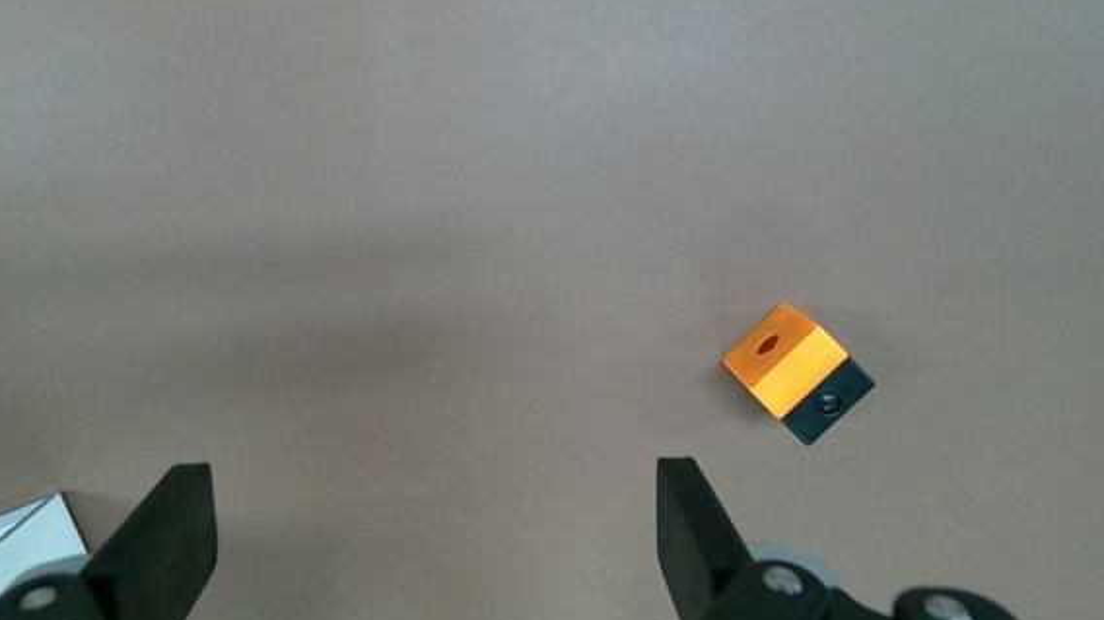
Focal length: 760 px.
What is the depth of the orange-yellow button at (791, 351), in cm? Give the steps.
Actual size ≈ 7.0 cm
Edge pixels: (751, 392), (819, 324)
Apparent size = sqrt((819 - 751)^2 + (392 - 324)^2) = 96 px
Distance from the camera = focal length * actual size / apparent size = 760 * 7.0 / 96 = 55.4 cm
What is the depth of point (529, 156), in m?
0.618
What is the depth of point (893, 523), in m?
0.642
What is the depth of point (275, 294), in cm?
63.5
